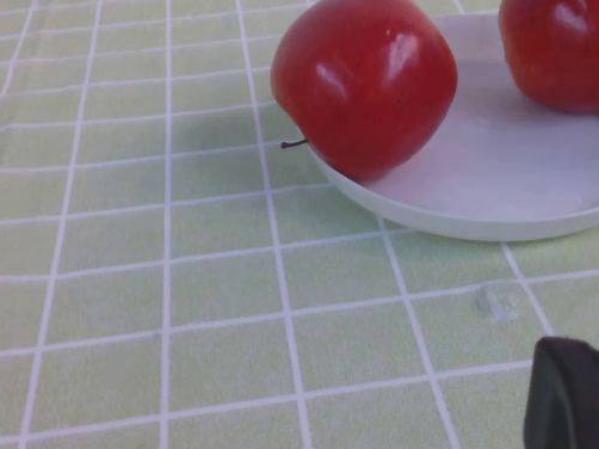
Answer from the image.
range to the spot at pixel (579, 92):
35 centimeters
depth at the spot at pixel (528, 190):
33 centimeters
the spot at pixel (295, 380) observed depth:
26 centimeters
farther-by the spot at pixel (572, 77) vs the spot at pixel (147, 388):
7 centimeters
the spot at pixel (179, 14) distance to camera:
51 centimeters
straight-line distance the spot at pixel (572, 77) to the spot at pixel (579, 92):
1 centimeter
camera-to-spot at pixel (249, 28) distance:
49 centimeters
